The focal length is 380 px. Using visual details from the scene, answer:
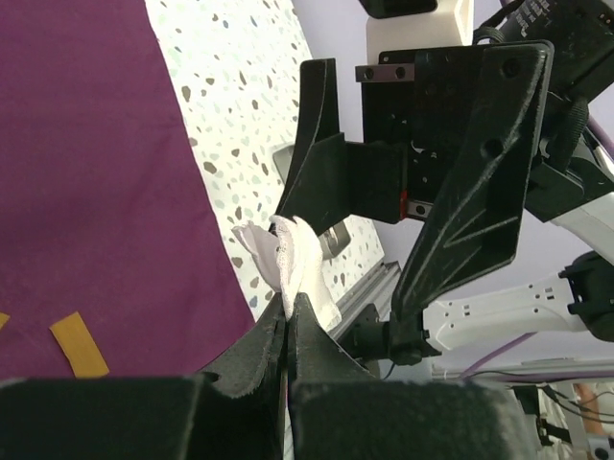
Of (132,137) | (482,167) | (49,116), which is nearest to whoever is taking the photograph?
(482,167)

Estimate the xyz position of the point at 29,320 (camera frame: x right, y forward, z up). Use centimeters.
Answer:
(-21.7, 28.3, -6.7)

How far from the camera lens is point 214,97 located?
0.53 m

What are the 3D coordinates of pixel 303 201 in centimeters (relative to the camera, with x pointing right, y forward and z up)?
(-0.6, 21.7, 1.8)

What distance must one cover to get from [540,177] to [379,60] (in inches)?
5.63

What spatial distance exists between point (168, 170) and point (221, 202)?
0.272 feet

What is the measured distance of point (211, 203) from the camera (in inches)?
18.57

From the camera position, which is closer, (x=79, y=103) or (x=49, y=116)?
(x=49, y=116)

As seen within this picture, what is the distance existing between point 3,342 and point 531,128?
0.36 meters

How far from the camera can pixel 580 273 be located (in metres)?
0.45

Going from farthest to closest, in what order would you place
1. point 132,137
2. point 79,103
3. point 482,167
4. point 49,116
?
1. point 132,137
2. point 79,103
3. point 49,116
4. point 482,167

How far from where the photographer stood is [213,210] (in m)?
0.47

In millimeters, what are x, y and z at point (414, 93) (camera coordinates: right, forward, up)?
(54, 199, 75)

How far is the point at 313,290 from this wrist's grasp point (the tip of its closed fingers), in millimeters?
15

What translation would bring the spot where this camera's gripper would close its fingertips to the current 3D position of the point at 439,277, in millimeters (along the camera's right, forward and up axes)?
(66, 23, 4)

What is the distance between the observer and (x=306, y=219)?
22.3 cm

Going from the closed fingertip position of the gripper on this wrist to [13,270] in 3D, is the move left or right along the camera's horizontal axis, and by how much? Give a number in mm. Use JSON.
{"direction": "left", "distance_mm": 221}

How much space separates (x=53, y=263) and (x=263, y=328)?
0.29 metres

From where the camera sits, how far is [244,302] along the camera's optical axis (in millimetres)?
460

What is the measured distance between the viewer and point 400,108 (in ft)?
0.70

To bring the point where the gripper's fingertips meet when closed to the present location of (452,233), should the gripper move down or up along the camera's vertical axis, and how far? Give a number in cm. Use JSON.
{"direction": "up", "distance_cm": 2.4}

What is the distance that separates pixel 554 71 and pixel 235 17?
1.831 ft

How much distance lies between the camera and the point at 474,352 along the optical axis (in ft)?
2.77

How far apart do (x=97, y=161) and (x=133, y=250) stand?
9.3cm

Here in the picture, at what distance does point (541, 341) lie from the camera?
0.75 metres

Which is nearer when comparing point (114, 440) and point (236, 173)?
point (114, 440)

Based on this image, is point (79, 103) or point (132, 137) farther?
point (132, 137)
